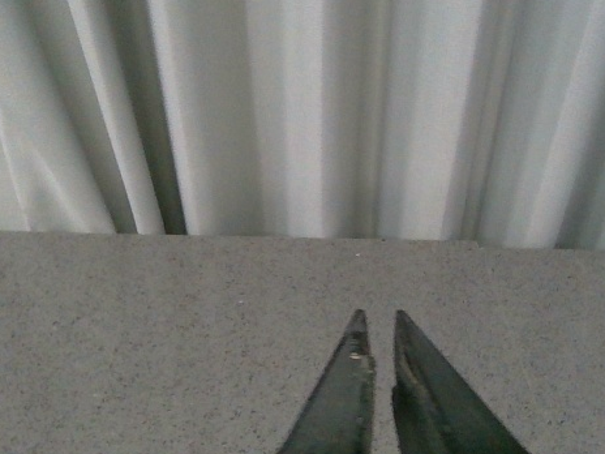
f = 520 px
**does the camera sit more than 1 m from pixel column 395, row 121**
no

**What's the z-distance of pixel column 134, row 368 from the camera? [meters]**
It's roughly 0.434 m from the lens.

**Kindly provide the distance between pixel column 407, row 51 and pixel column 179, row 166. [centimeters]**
Straight line: 26.2 cm.

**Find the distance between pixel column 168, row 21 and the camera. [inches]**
Approximately 17.9 in.

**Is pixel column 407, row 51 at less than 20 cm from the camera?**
no

